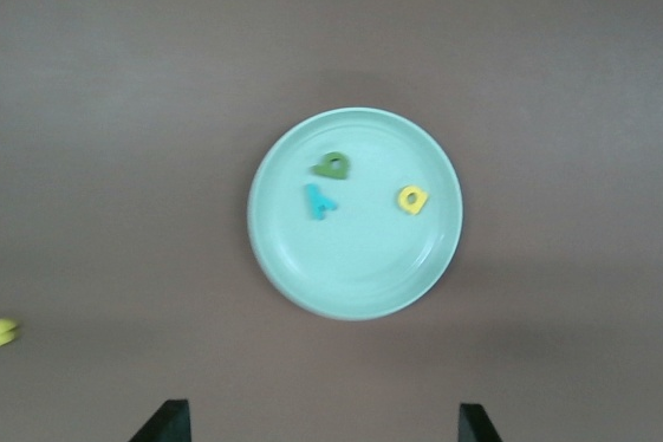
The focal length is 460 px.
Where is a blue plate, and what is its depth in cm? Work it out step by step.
Location: (357, 262)
Edge pixels: (248, 213), (461, 213)
Apparent span = 461 - 248 = 213 px
Physical span ≈ 20.0 cm
Distance from the camera = focal length * physical span / apparent span = 460 * 20.0 / 213 = 43.2 cm
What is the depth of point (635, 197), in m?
0.47
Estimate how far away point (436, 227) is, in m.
0.45
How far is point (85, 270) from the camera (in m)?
0.44
